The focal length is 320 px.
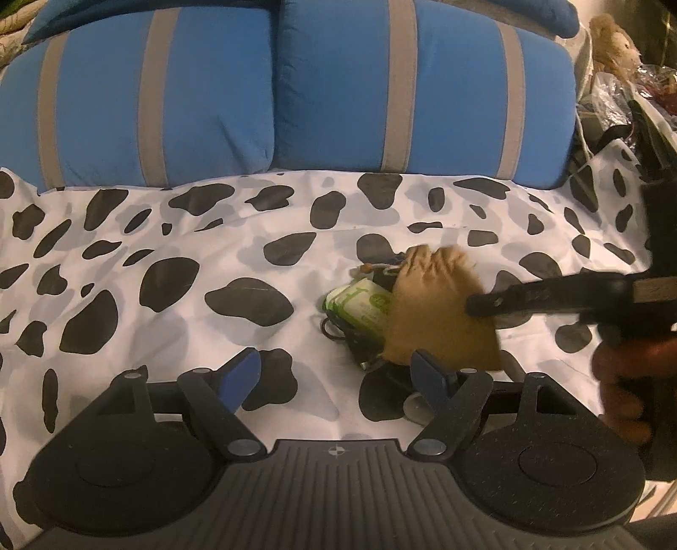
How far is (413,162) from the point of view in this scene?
47.9 cm

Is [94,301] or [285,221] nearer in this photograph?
[94,301]

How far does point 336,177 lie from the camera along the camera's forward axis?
0.468 metres

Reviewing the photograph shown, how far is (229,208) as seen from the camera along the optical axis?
0.399m

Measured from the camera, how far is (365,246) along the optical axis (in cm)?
37.0

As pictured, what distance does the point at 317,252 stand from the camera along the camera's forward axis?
0.357 metres

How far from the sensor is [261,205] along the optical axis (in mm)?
403

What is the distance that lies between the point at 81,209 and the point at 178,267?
0.951ft

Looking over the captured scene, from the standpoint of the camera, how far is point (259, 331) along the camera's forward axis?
281 millimetres

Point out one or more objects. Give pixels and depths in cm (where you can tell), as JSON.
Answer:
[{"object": "green-and-white packet", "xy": [360, 305], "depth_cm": 28.6}, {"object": "black hair tie", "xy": [332, 330]}, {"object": "cow-print bedsheet", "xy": [169, 237]}, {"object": "tan drawstring pouch", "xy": [436, 309], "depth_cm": 24.7}, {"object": "plush toy", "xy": [614, 42]}]

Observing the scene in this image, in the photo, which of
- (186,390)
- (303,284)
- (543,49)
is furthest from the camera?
(543,49)

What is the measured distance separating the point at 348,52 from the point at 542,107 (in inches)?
14.56

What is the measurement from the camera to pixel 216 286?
0.297 m

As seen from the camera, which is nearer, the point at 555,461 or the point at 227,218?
the point at 555,461

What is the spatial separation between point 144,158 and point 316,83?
29.1 centimetres

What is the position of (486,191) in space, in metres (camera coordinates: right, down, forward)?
(0.247, -0.149, 0.457)

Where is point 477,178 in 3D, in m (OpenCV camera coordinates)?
(0.248, -0.182, 0.490)

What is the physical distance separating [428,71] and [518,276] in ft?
1.106
